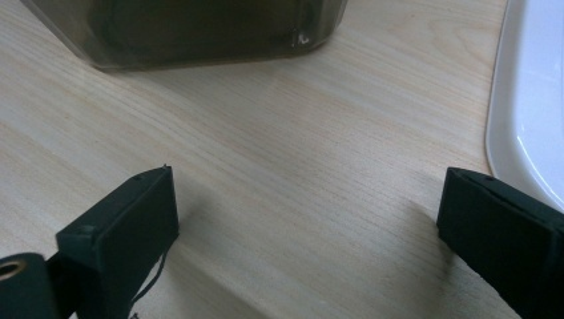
[request] Given 5 centimetres, is pixel 270,113 nearer the camera than that? Write 1 for yes and 0 for no.
[reply] 0
[request] How far into the scene is pixel 169,235, counting from the camera?
[reply] Approx. 8.1 centimetres.
[request] Need to know if pixel 56,77 is further from the camera than pixel 317,289. Write 1 for yes and 0 for no.
[reply] 1
[request] Compare the depth of pixel 398,56 and pixel 35,161; which is closer to the camera?
[reply] Pixel 35,161.
[request] Is pixel 17,87 less than 31 centimetres from the camera? Write 1 for yes and 0 for no.
[reply] 1
